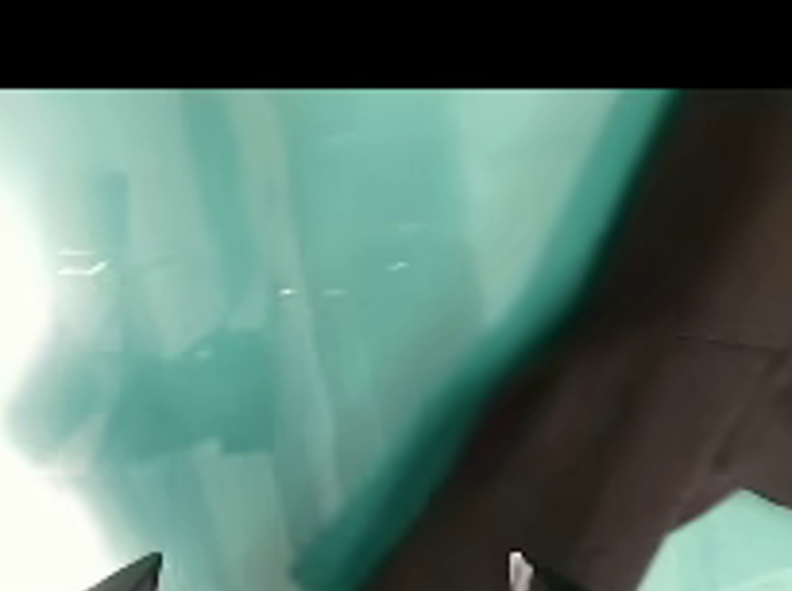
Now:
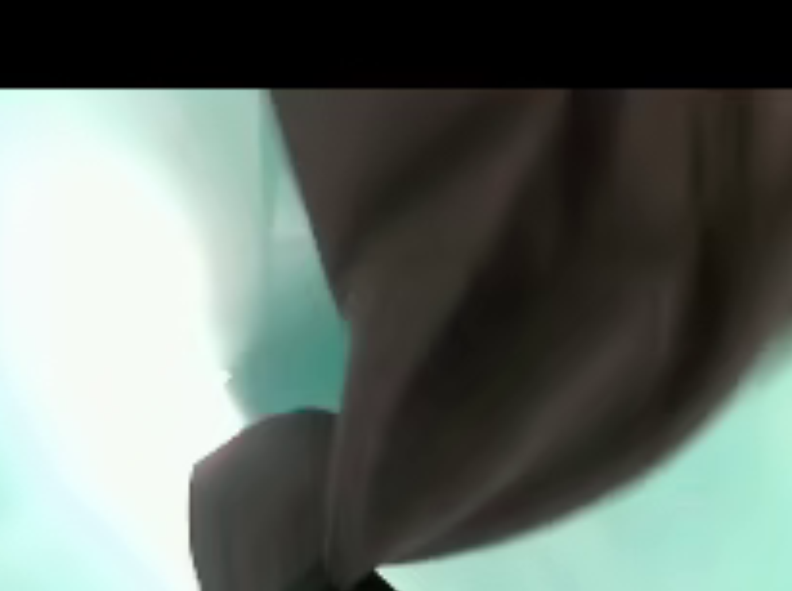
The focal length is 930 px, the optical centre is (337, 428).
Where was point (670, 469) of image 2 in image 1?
out of view
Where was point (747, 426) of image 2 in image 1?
out of view
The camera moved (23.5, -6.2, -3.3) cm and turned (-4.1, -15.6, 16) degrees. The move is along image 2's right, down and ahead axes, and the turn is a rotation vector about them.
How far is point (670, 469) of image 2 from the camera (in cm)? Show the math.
Match in image 1: out of view, so can't triangulate
Depth by eye ≈ 30.9 cm
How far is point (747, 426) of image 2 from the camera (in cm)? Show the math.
Match in image 1: out of view, so can't triangulate
Depth by eye ≈ 30.6 cm
